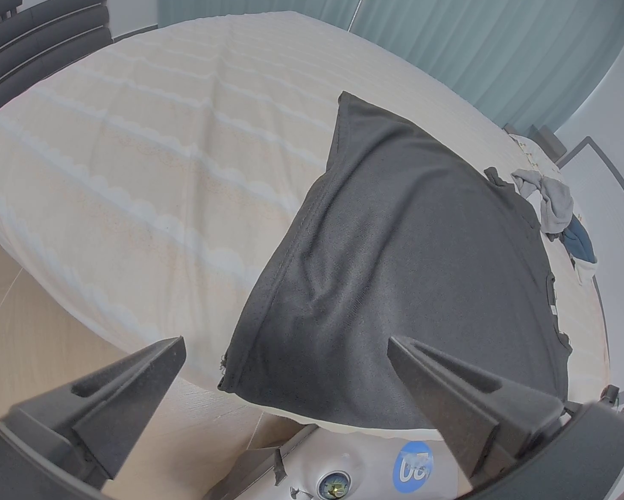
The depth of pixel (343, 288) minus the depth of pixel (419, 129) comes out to -0.191 metres.
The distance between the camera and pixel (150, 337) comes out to 0.119 metres.
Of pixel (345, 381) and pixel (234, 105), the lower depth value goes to pixel (345, 381).
